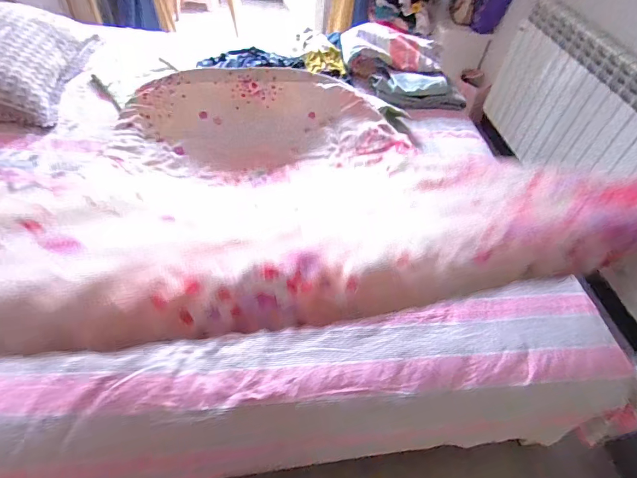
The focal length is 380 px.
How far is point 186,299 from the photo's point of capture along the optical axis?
0.812 ft

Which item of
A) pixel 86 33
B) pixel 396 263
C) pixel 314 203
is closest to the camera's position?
pixel 396 263

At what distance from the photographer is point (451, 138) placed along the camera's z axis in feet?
4.86

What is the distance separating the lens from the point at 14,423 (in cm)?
73.6

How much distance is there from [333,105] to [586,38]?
1493 mm

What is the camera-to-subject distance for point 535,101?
6.680 feet

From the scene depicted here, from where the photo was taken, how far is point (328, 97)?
0.94 m

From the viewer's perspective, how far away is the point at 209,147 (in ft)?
2.78

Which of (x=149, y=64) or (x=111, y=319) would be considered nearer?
(x=111, y=319)

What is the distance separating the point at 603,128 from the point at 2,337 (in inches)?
79.60

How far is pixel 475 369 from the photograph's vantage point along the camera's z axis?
0.83 m

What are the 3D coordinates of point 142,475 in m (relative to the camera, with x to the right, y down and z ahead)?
(-0.399, 0.540, 0.897)

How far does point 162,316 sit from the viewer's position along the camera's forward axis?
24.2cm

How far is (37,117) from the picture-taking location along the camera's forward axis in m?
1.35

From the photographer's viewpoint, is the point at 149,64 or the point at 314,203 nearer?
the point at 314,203

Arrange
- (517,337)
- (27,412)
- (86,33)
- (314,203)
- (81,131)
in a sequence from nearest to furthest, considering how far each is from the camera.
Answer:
(314,203), (27,412), (517,337), (81,131), (86,33)

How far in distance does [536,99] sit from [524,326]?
65.37 inches

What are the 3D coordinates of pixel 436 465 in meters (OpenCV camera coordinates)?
(0.347, 0.664, 1.090)

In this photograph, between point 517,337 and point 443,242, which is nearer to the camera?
point 443,242

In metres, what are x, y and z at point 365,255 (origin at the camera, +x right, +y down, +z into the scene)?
(0.037, 0.013, 0.288)

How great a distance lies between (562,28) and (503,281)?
2152mm

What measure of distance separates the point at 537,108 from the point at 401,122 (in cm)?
107.7

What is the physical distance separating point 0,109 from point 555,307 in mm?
1789
